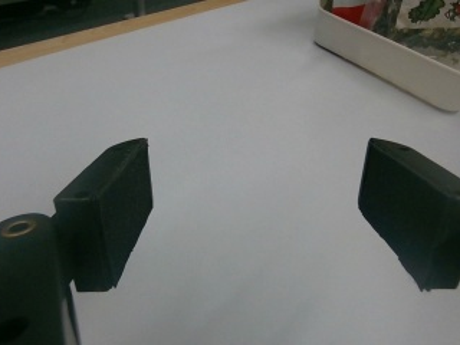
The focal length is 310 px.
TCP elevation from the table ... 0.12 m
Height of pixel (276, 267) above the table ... 0.00 m
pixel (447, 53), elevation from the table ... 0.04 m
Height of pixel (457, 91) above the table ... 0.03 m
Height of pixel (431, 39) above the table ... 0.05 m
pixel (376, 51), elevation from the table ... 0.03 m
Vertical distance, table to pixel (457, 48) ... 0.04 m
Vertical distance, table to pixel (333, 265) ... 0.00 m
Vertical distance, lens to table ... 0.19 m
